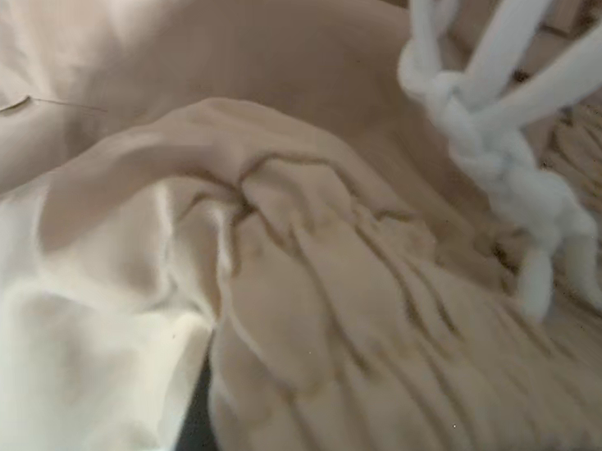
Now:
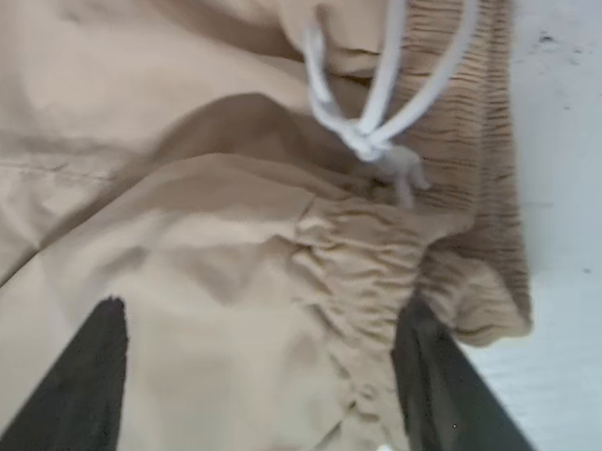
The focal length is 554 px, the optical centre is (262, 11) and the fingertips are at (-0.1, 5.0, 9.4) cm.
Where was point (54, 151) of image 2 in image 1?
[134, 98]
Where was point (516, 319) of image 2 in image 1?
out of view
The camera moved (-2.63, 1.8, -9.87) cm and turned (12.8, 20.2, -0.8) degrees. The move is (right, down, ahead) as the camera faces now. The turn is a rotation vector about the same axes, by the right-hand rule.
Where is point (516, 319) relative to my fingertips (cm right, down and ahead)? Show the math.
In image 1: out of view, so can't triangulate
Estimated depth ≈ 18.8 cm
Right of the camera ≈ 8.6 cm
Down from the camera ≈ 9.8 cm
Offset = (right, down, depth) − fingertips = (8.6, 9.8, 18.8) − (-0.1, 5.0, 9.4) = (8.7, 4.8, 9.4) cm
Would closing now pinch that exact spot? no
